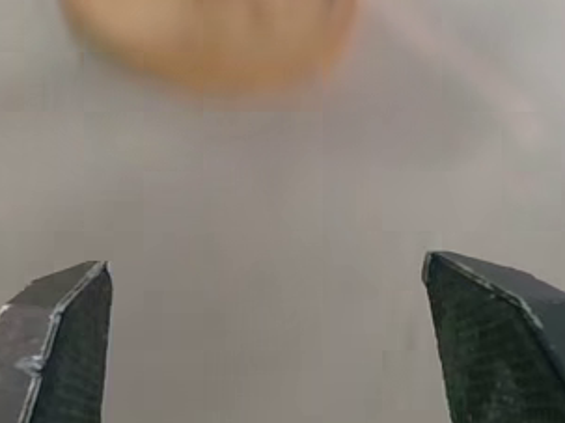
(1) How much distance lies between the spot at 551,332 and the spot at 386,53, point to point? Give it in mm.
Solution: 244
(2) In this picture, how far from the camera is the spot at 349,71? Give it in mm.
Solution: 295
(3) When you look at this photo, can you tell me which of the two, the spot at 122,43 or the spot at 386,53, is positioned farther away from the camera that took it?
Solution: spot at 386,53
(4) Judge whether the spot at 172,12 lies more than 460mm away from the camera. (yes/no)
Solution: No
